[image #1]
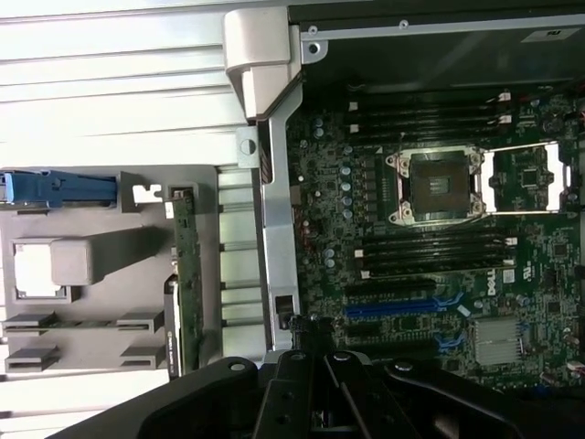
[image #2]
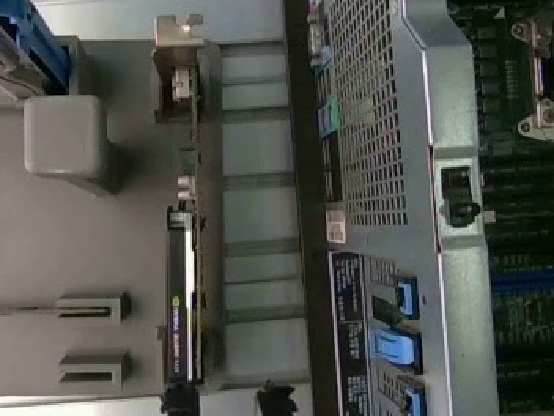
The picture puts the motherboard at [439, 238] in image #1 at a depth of 14 inches.
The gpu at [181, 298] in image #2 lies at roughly 11 inches from the camera.
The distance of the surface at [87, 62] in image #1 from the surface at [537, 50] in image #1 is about 16 inches.
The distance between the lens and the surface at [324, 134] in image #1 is 14 inches.
